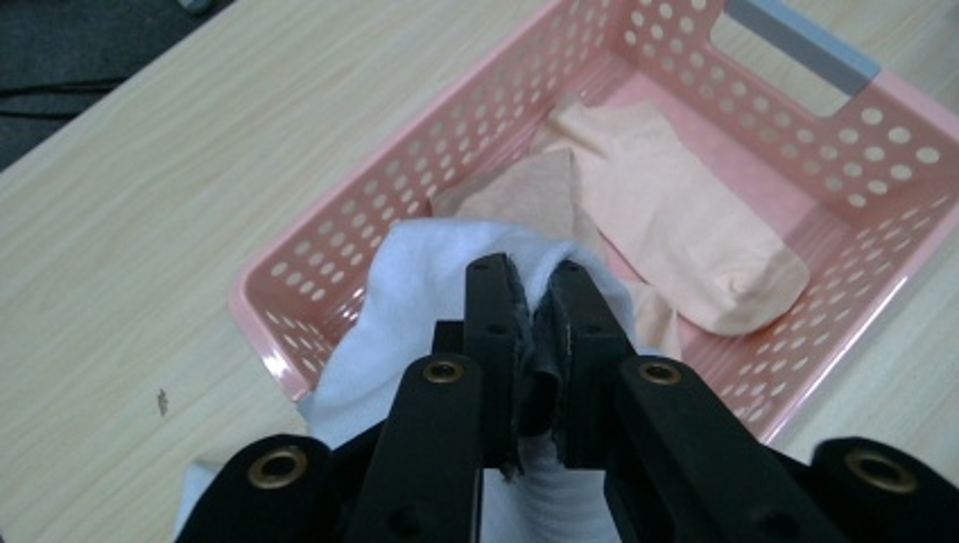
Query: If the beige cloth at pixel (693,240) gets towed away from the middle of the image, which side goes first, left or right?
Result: right
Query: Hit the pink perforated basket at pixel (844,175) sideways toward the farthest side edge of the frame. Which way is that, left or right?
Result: left
